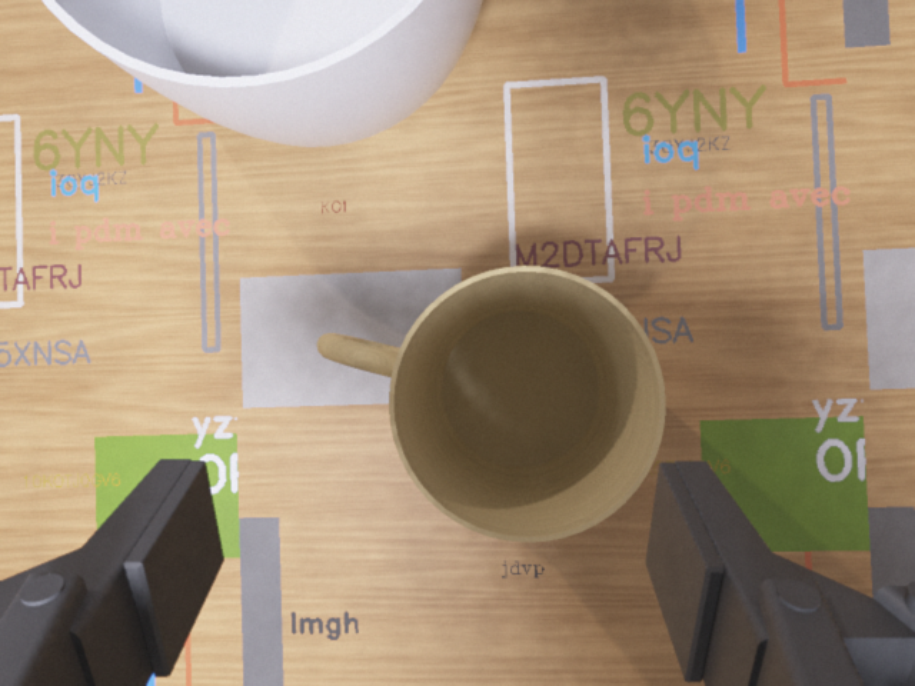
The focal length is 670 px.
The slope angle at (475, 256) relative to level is 0°.
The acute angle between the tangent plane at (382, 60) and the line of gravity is 1°.
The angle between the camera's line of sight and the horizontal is 85°.
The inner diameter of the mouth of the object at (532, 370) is 0.088 meters.
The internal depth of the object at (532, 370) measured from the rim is 0.112 meters.
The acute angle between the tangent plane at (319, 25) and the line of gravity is 90°.
